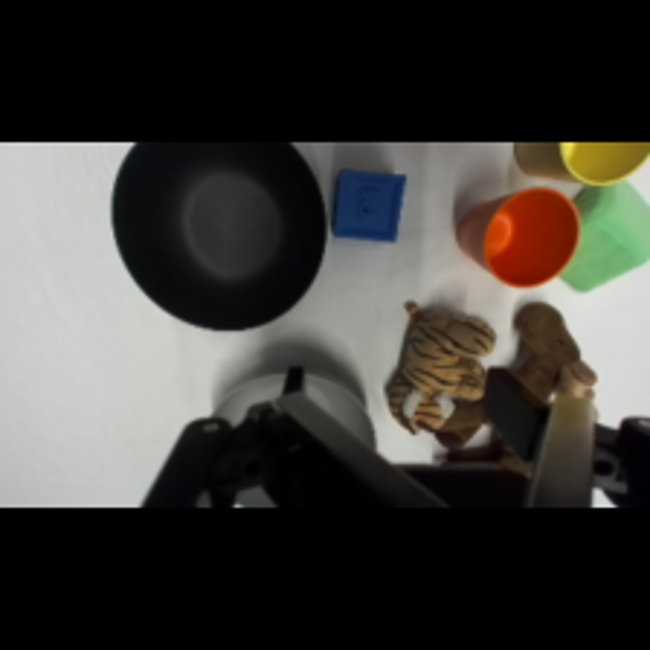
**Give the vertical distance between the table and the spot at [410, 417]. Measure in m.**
0.052 meters

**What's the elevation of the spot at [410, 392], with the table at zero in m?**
0.041 meters

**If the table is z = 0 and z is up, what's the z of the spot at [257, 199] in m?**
0.000 meters

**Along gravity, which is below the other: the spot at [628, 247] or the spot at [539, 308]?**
the spot at [539, 308]

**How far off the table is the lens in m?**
0.369 meters

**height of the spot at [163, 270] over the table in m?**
0.032 meters

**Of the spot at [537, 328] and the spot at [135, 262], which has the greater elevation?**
the spot at [135, 262]

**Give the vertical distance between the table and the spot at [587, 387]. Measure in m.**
0.065 meters

